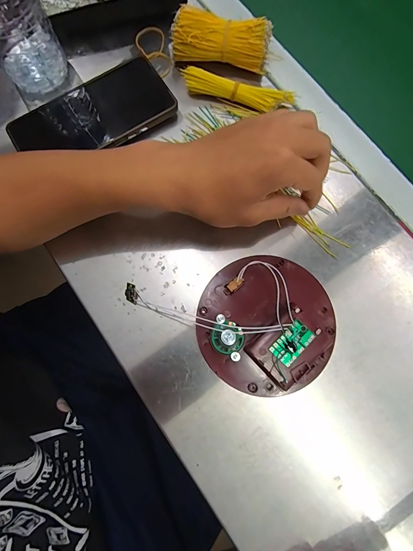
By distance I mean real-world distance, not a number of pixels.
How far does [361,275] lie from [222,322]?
142mm

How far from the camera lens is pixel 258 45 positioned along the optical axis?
0.984 feet

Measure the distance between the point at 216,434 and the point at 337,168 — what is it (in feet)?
0.922

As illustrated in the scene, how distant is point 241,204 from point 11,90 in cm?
30.2

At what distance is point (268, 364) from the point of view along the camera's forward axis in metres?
0.242

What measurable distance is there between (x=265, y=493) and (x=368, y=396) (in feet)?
0.391

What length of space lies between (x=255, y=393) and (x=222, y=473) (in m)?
0.069

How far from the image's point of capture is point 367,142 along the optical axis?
12.30 inches

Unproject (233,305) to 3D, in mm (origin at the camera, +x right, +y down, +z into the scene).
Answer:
(25, 28, 268)

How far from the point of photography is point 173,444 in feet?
0.814

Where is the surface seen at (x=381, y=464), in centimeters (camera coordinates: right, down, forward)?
(14.5, 15.7, 24.7)

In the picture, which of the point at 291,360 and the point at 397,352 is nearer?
the point at 291,360

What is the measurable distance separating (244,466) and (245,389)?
2.42 inches

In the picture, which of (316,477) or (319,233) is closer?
(316,477)

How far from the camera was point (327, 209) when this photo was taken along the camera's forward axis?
29.3 cm

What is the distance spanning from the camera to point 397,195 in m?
0.299

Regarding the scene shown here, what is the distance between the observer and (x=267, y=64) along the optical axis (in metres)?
0.322

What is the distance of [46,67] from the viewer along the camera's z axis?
0.306 m

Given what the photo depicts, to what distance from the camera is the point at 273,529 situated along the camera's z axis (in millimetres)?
239

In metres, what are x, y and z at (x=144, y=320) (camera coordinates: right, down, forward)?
(-0.057, 0.041, 0.270)

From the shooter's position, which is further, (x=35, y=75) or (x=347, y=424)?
(x=35, y=75)
